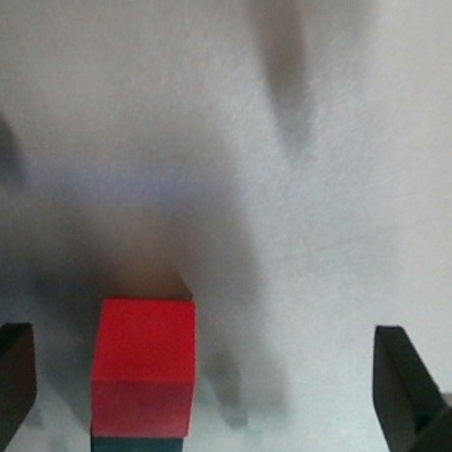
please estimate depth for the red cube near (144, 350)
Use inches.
8 inches

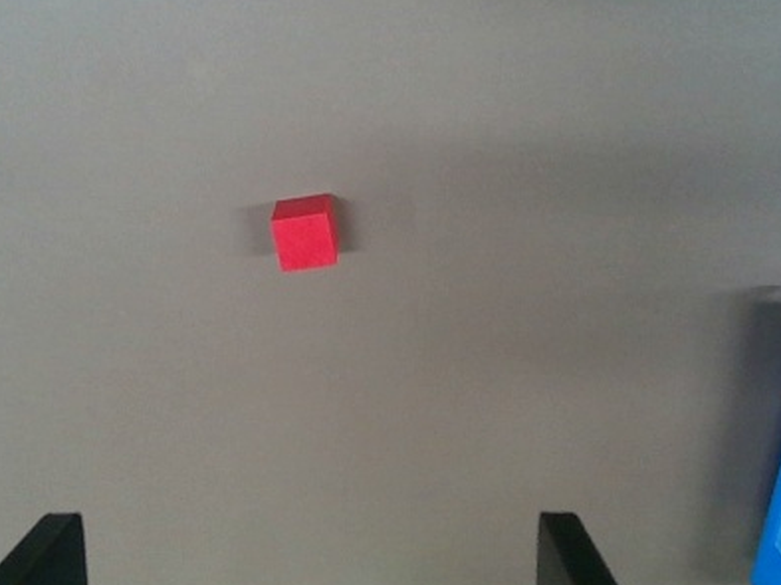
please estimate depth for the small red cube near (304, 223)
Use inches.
18 inches

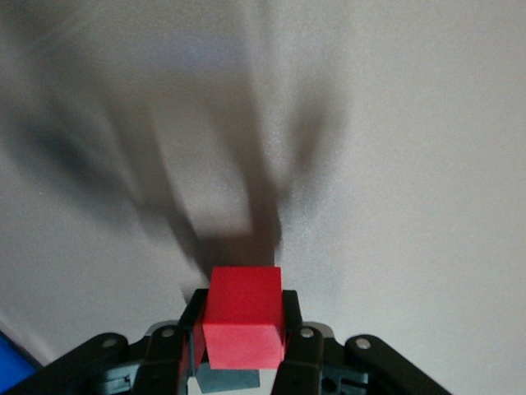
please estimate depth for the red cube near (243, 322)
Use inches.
5 inches

